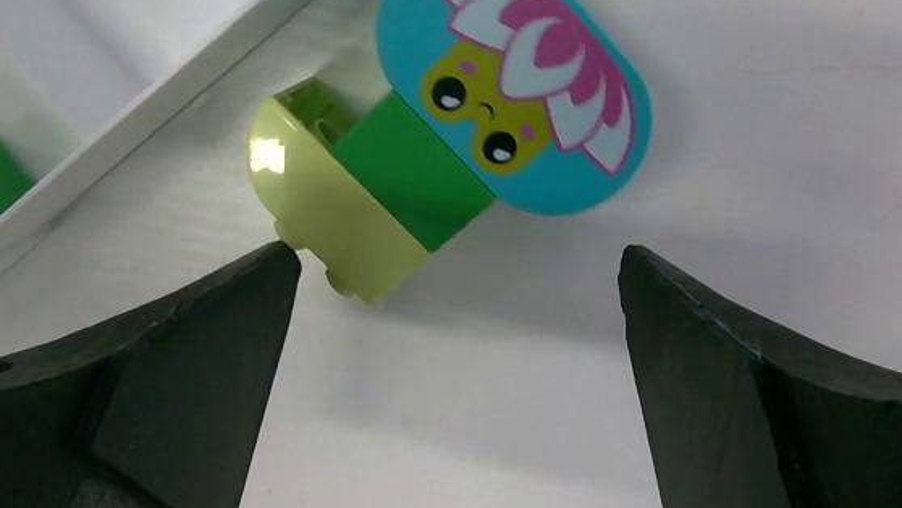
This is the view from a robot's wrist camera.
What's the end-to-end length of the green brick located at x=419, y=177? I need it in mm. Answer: Somewhere around 31 mm.
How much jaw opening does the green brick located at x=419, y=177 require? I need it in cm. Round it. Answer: I'd put it at 2 cm.
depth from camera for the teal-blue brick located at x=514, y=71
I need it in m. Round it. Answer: About 0.12 m.
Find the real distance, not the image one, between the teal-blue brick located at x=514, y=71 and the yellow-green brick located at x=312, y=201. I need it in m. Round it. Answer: Estimated: 0.05 m.
